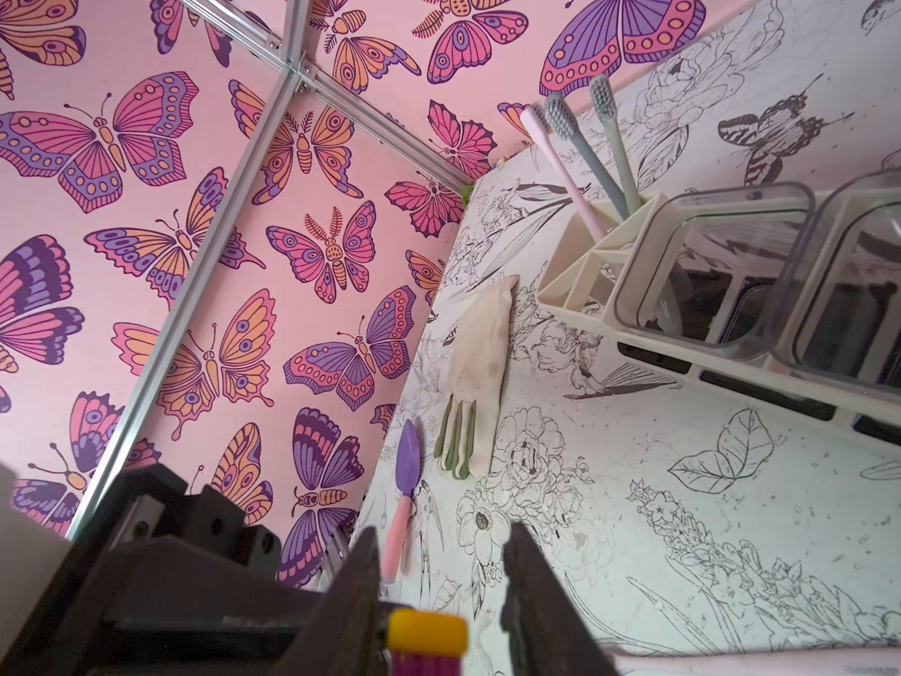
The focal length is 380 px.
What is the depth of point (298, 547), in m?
0.72
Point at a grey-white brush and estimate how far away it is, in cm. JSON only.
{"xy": [606, 109], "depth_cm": 20.4}
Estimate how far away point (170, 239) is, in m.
0.62
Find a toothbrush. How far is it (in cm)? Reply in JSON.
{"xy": [561, 118], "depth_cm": 19.8}
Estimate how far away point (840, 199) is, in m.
0.15
